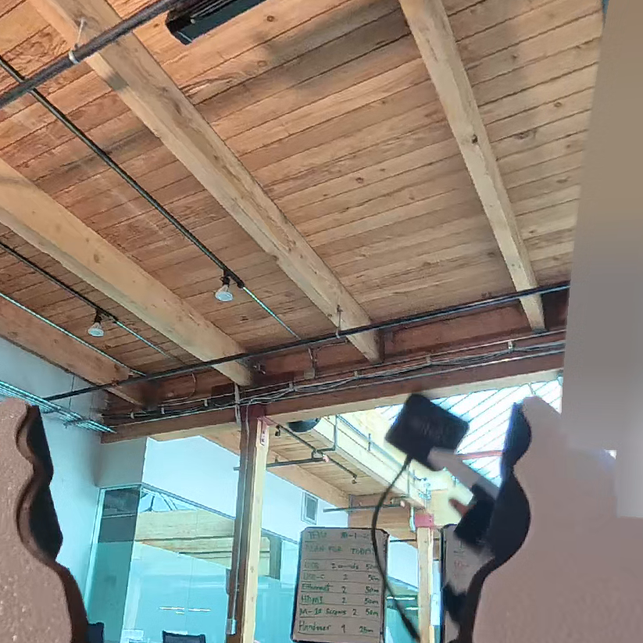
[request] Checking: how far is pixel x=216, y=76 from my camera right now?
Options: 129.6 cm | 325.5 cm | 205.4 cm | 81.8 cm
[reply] 325.5 cm
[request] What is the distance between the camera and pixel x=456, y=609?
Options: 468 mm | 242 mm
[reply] 468 mm
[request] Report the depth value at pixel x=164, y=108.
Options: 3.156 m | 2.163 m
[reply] 3.156 m
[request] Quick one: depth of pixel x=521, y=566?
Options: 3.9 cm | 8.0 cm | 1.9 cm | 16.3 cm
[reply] 8.0 cm
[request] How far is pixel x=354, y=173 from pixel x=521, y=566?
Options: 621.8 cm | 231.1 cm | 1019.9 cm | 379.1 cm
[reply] 379.1 cm
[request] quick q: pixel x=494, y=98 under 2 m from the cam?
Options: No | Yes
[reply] No
